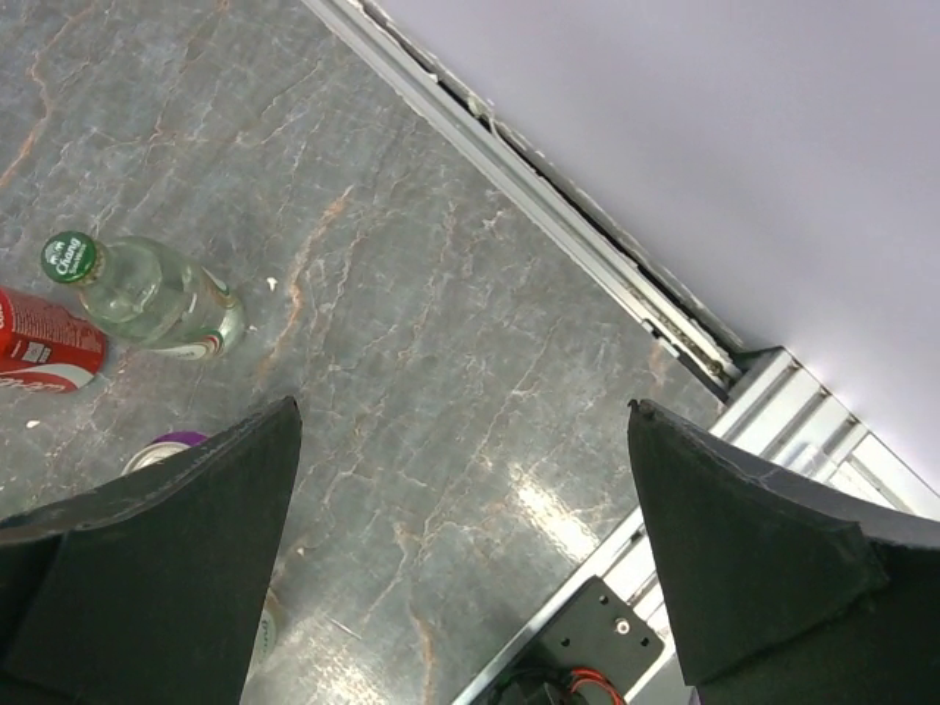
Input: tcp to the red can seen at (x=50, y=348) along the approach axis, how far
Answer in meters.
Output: Approximately 0.159 meters.
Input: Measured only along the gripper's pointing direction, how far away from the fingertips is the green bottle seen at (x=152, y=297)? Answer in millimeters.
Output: Around 147 millimeters to go.
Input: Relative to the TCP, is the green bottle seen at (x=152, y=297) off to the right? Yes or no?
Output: no
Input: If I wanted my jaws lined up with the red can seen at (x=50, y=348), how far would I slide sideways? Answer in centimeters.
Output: 27.4 centimeters to the left, approximately.
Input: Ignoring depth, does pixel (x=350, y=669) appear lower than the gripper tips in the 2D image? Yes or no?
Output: Yes.
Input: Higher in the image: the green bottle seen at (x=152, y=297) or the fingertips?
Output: The green bottle seen at (x=152, y=297) is higher in the image.
